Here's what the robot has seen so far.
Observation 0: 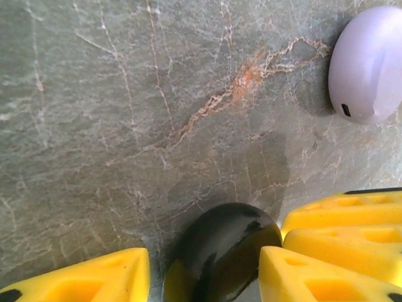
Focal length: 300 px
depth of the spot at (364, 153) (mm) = 177
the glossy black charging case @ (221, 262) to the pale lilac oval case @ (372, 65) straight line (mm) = 93
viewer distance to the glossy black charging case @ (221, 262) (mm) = 86
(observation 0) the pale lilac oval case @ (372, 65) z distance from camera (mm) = 114
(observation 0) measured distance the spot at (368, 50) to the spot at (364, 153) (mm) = 82
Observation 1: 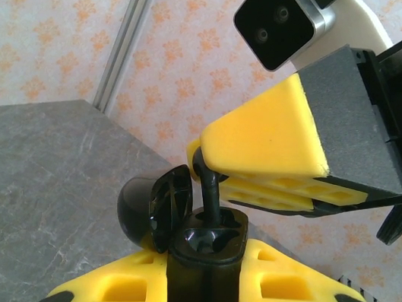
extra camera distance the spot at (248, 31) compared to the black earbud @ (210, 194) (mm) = 74
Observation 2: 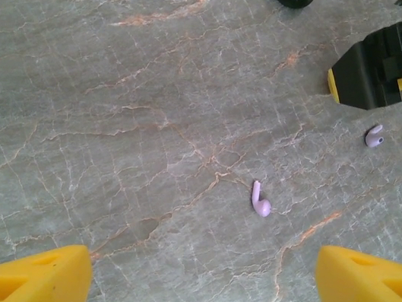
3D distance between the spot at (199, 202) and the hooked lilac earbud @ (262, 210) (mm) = 57
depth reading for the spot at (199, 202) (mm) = 266
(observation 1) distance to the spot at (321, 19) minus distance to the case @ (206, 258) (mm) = 73
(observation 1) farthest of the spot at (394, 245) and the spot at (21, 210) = spot at (394, 245)
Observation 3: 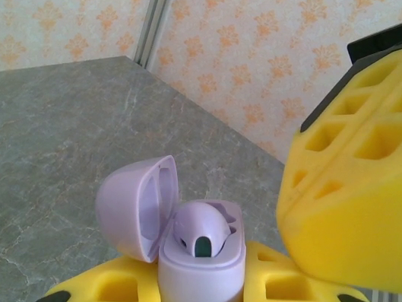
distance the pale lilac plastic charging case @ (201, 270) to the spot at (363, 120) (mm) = 53
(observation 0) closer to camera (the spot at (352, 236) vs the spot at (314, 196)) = spot at (352, 236)
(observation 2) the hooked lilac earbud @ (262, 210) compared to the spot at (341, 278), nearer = spot at (341, 278)
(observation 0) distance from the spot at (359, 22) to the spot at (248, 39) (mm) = 54
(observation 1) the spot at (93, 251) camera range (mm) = 403
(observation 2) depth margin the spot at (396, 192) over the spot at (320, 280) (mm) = 239
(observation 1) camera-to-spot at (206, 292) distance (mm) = 77
